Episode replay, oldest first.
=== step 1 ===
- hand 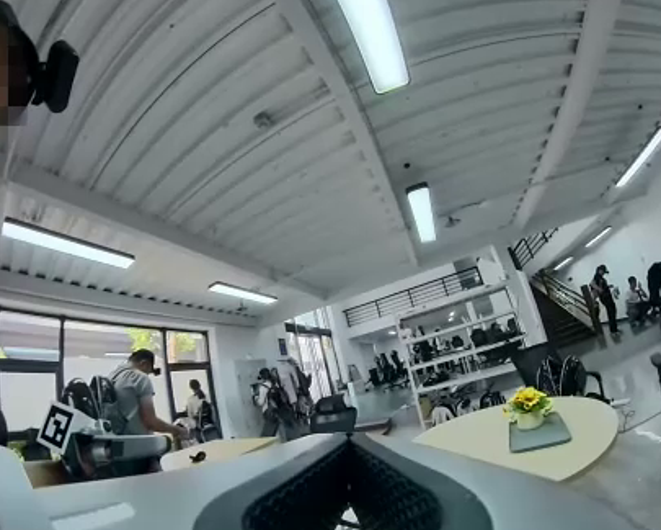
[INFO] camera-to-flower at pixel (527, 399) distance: 0.7 metres
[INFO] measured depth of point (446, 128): 1.9 metres
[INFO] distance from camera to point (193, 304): 4.2 metres
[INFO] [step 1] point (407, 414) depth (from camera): 3.8 metres
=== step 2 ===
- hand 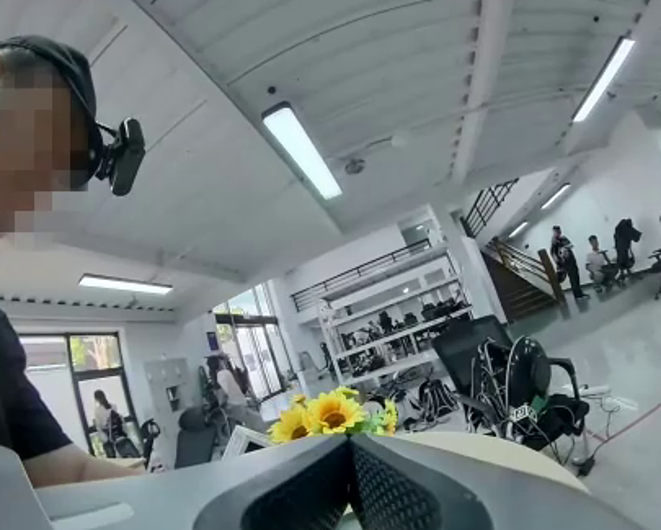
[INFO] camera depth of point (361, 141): 2.4 metres
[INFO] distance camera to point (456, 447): 0.5 metres
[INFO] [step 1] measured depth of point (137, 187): 1.8 metres
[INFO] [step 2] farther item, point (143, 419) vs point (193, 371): Point (193, 371)
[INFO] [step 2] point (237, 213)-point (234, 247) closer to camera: Point (237, 213)
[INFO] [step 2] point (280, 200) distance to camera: 2.9 metres
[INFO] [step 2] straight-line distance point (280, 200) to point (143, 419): 4.1 metres
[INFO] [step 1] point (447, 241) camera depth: 4.1 metres
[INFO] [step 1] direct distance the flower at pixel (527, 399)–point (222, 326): 5.0 metres
